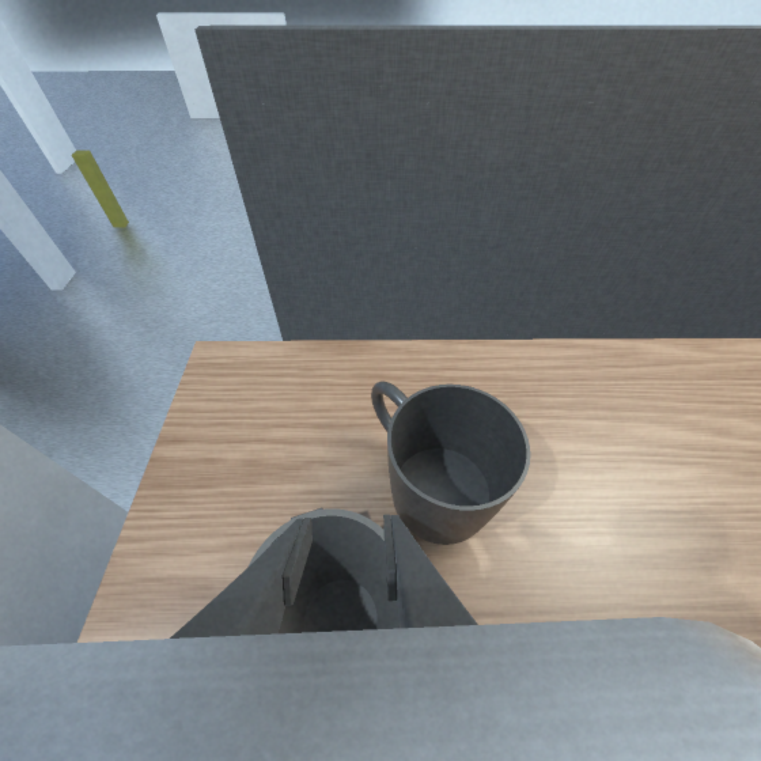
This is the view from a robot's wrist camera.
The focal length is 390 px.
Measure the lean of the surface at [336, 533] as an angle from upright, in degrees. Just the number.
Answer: 5
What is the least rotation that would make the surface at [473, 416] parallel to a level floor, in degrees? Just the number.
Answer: 87
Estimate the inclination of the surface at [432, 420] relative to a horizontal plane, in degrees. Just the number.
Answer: 86
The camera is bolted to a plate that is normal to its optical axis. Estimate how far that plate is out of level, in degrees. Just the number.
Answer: 38
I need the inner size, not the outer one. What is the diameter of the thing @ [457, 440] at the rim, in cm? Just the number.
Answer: 8
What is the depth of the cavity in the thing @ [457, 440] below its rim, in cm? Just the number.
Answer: 8
